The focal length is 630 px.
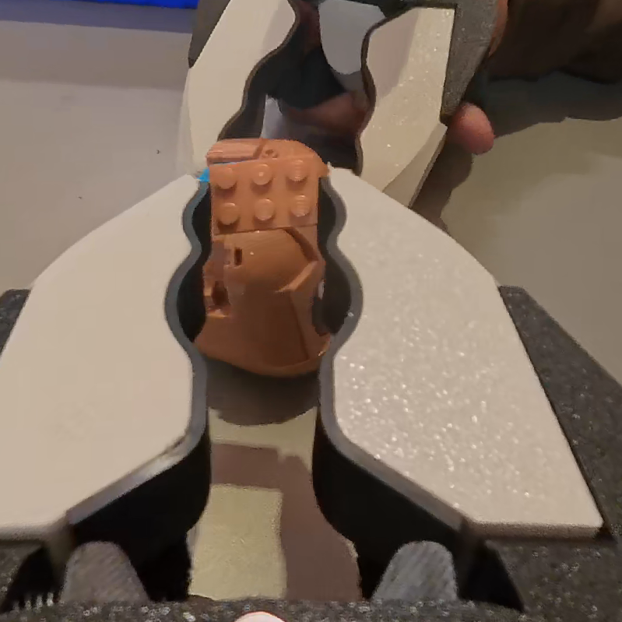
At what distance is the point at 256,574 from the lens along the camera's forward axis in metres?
0.18

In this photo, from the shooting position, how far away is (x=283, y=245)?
0.558 ft

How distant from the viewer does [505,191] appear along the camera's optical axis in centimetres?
29.5

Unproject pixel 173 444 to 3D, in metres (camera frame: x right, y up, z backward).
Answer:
(-0.016, -0.014, -0.073)

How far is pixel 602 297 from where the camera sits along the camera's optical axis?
262 millimetres

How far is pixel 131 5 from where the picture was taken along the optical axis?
35.4 centimetres

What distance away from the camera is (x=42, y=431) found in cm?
7.3

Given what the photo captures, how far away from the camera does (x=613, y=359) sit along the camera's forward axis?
243 millimetres

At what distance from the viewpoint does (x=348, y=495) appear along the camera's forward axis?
0.08 meters

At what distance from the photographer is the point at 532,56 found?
0.32m
